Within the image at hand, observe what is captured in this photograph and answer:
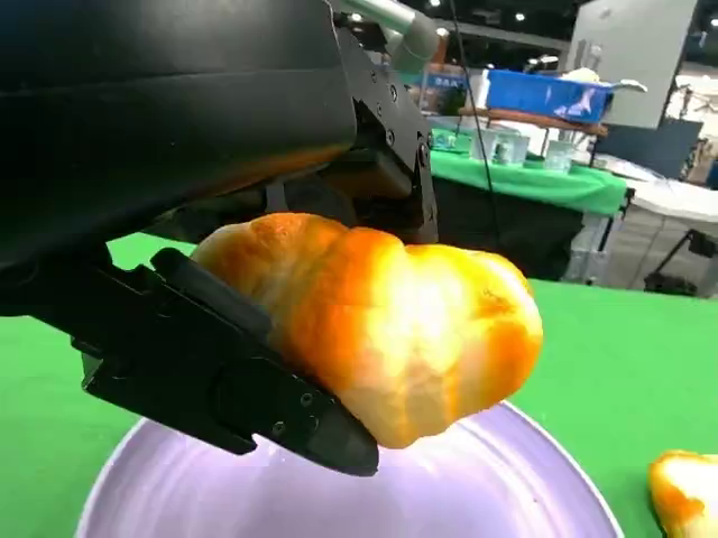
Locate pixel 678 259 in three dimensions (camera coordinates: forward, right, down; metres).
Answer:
(2.527, 1.809, -0.065)

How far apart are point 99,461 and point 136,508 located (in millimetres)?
44

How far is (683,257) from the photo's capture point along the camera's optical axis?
2.525 metres

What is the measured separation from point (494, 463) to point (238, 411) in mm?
167

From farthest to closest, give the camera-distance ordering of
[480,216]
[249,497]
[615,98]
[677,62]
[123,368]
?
[615,98]
[677,62]
[480,216]
[249,497]
[123,368]

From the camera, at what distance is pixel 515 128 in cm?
90.5

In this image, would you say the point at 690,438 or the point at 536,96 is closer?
the point at 690,438

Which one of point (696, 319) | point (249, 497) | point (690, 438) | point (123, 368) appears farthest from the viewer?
point (696, 319)

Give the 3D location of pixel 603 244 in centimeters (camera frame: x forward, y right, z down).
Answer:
(85.4, 46.2, -5.0)

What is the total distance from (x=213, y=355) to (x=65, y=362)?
22.5 cm

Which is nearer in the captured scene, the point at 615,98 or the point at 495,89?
the point at 495,89

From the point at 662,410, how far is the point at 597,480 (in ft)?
0.332

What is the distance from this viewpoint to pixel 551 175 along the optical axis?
0.804 meters

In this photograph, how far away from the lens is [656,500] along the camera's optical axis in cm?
20.1

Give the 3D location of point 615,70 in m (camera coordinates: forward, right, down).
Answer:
(1.180, 0.676, -0.545)

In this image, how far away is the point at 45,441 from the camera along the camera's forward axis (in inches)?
7.82

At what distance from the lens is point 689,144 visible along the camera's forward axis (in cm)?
140.1

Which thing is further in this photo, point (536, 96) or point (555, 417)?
point (536, 96)

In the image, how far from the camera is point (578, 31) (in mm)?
1367

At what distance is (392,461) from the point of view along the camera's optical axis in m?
0.211

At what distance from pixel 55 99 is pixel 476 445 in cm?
22.5

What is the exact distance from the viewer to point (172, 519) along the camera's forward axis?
0.546 feet

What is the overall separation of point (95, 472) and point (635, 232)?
3.447 meters
